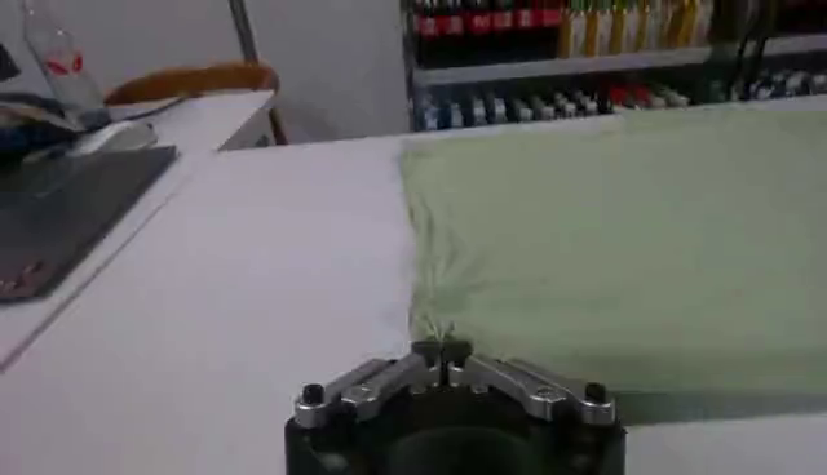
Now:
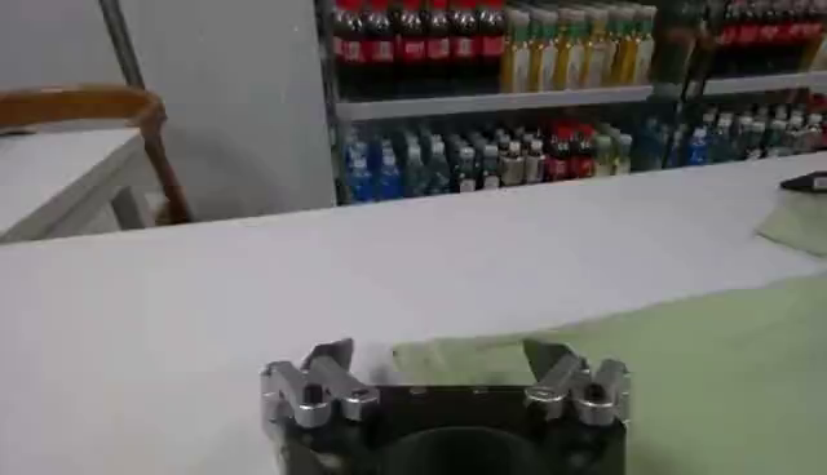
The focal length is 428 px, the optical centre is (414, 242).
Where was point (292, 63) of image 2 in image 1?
[377, 38]
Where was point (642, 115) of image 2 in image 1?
[706, 80]
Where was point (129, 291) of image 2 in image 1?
[297, 170]
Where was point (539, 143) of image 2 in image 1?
[594, 105]
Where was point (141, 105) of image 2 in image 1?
[261, 78]
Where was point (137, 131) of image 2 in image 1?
[272, 92]
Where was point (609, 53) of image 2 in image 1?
[666, 17]
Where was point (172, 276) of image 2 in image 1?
[318, 165]
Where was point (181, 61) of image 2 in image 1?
[287, 40]
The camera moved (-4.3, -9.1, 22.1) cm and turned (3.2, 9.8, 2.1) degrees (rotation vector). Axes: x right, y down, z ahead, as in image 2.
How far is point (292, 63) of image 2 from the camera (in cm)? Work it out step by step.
In image 1: (377, 38)
Lens distortion: small
Without the rotation = (377, 38) rotated by (-3.2, -9.8, -2.1) degrees = (296, 64)
Shift in x = 296 − 292 = 4 px, too small to triangulate
Depth by eye ≈ 149.9 cm
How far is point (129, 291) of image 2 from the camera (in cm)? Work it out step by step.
In image 1: (297, 170)
Lens distortion: small
Without the rotation = (297, 170) rotated by (-3.2, -9.8, -2.1) degrees = (213, 197)
Shift in y = 197 − 291 = -94 px
Pixels from centre = 197 − 242 = -45 px
Depth = (focal length × move down − pixels from centre × move ahead) ÷ shift = (428 × (-9.1) − (-45) × 22.1) ÷ (-94) = (-3894.8 − (-994.5)) ÷ (-94) = -2900.3 ÷ (-94) = 30.9 cm
